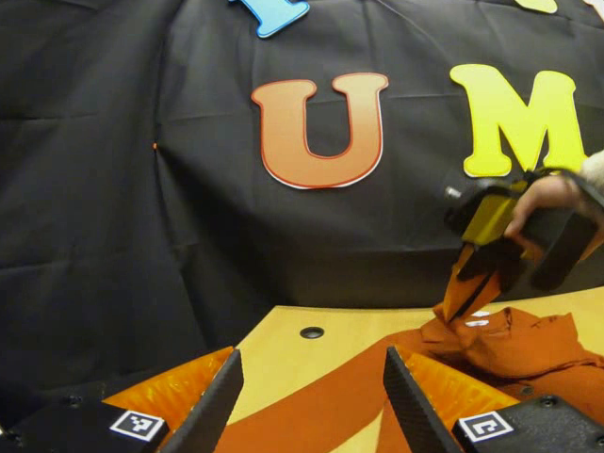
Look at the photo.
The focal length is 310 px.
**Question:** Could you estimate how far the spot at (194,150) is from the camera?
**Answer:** Approximately 69.5 cm.

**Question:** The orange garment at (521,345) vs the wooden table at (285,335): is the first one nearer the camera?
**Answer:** Yes.

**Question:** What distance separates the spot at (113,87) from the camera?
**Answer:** Close to 57.1 cm.

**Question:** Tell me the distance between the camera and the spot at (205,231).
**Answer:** Estimated at 75.5 cm.

